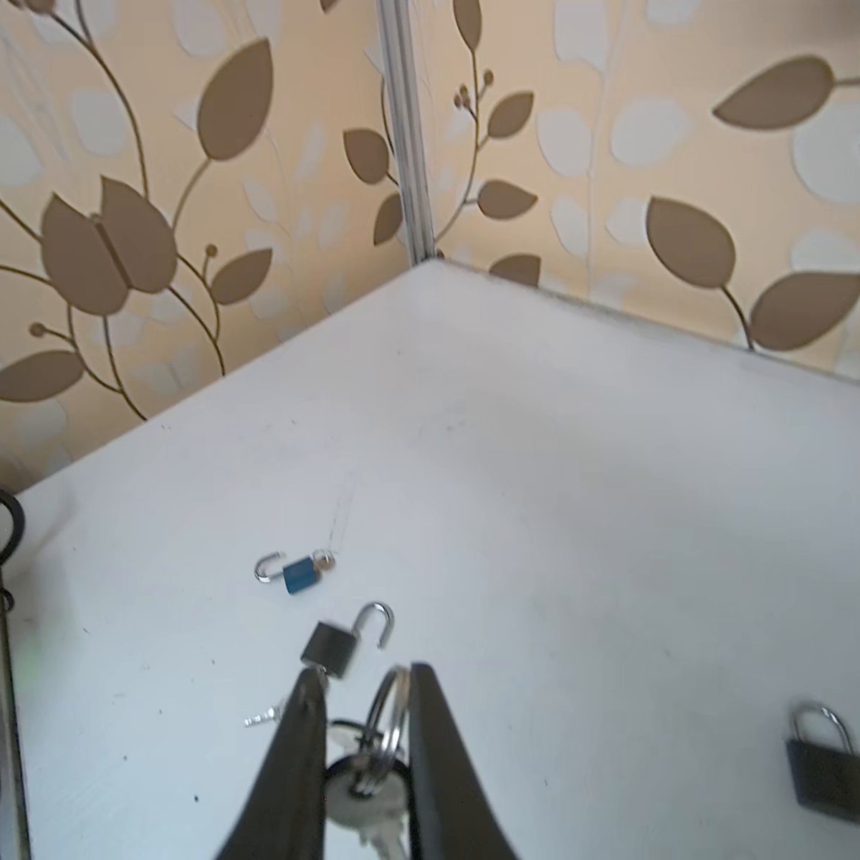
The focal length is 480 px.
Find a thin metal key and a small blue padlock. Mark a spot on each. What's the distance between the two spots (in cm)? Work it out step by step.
Thin metal key: pixel (373, 816), depth ~ 6.4 cm
Small blue padlock: pixel (301, 575), depth ~ 39.6 cm
Gap across the image ~ 9.0 cm
Depth gap = 39.6 - 6.4 = 33.2 cm
Distance = sqrt(gap across the image**2 + depth gap**2) = sqrt(9.0**2 + 33.2**2) = 34.4 cm
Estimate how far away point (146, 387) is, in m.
0.689
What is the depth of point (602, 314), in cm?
60.7
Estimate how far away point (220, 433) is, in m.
0.581
